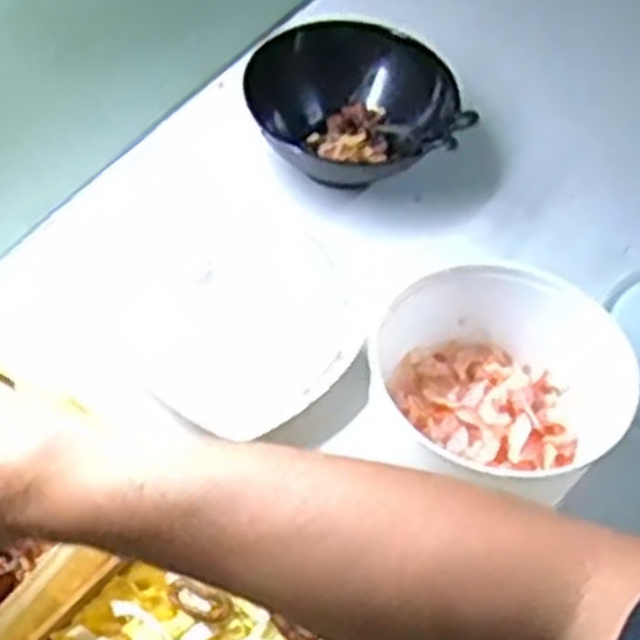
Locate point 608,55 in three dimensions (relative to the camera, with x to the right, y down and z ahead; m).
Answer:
(0.393, -0.357, 1.497)

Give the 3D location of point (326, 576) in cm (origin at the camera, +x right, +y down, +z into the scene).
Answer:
(0.3, 9.1, 35.5)

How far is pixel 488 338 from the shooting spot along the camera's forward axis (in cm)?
74.1

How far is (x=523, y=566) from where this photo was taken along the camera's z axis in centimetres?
32.7

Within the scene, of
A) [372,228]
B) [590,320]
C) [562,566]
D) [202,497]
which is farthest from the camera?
[372,228]

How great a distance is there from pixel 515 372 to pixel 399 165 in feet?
0.661

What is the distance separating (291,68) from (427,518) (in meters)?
0.566

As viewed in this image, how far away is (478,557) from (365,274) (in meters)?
0.457

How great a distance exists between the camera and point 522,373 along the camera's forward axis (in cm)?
71.3

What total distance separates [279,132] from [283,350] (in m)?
0.194

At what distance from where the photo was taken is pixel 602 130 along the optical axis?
155.3 centimetres

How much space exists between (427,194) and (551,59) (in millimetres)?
768

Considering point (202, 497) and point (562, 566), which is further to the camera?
point (202, 497)

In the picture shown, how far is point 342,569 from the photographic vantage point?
35.3 cm

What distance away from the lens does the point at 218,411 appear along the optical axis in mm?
707

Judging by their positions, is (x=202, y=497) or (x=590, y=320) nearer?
(x=202, y=497)

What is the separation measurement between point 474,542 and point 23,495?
0.608ft

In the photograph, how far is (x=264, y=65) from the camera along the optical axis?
831 millimetres

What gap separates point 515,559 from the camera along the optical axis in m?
0.329

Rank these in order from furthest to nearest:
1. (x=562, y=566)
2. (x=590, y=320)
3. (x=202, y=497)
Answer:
(x=590, y=320)
(x=202, y=497)
(x=562, y=566)

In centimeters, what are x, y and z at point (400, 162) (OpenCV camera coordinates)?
(6.1, -12.0, 82.0)

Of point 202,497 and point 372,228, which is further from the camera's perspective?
point 372,228

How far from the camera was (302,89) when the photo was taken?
853 millimetres
